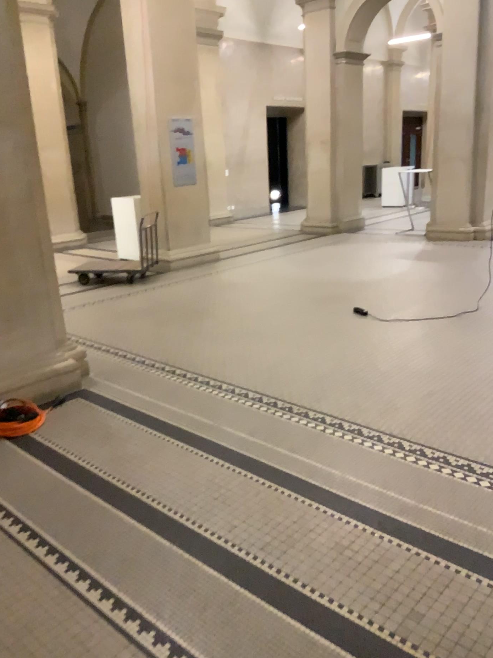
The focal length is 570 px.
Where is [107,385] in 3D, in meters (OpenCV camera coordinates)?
(-1.00, 0.40, 4.11)

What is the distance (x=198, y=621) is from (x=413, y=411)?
77.2 inches

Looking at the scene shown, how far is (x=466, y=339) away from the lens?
183 inches

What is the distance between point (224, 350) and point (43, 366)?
1.43m

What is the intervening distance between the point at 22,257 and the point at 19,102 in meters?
0.97

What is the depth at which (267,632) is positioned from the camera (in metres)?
1.92

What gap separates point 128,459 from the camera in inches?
121

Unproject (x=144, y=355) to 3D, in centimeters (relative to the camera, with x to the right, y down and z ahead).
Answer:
(-82, 22, 463)

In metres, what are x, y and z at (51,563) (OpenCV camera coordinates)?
(-0.78, 0.94, 2.31)

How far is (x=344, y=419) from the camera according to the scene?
11.2 ft

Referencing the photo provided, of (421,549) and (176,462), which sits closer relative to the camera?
(421,549)

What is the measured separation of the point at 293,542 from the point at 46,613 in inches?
38.1

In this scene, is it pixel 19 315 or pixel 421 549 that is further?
pixel 19 315

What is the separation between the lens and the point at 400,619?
6.36 feet

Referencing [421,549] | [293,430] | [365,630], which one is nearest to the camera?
[365,630]

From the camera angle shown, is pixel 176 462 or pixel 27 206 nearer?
pixel 176 462

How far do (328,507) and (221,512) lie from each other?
1.57 feet

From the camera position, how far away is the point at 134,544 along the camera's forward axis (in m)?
2.39

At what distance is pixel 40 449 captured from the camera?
10.6 feet

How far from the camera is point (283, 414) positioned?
352 cm

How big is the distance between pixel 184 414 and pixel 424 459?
1464mm

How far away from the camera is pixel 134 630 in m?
1.96

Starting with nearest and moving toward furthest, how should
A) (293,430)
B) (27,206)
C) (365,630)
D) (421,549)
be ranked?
1. (365,630)
2. (421,549)
3. (293,430)
4. (27,206)
